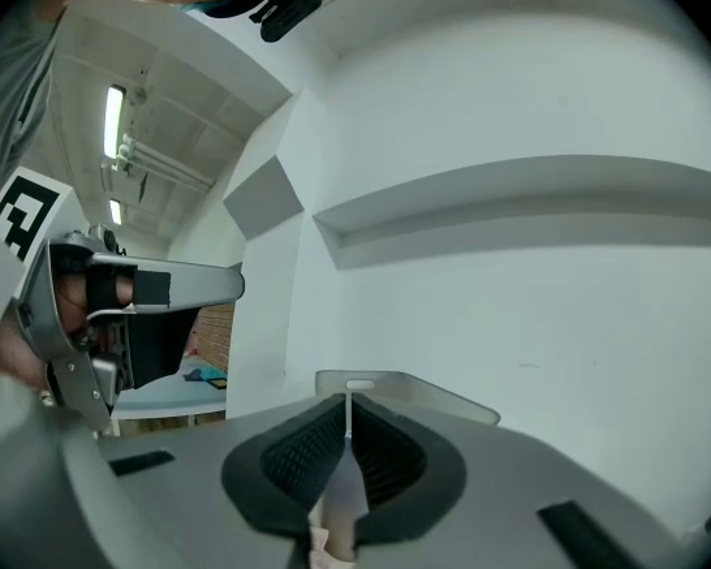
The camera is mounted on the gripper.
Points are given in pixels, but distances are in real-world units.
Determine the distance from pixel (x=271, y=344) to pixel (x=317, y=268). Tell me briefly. Around 27.7 centimeters, point to point.
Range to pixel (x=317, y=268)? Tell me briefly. Looks like 63.1 centimeters.
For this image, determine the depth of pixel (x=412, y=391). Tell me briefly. The depth is 43.8 centimeters.
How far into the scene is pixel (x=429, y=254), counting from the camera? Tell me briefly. 54.4 centimeters from the camera.
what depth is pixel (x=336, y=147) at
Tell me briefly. Estimated at 65.6 centimeters.
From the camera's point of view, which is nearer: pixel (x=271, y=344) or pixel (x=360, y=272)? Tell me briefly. Pixel (x=271, y=344) is closer to the camera.
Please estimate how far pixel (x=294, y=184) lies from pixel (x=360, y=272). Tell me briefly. About 35.8 centimeters apart.
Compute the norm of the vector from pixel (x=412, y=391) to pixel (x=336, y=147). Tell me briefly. Just about 82.7 centimeters.
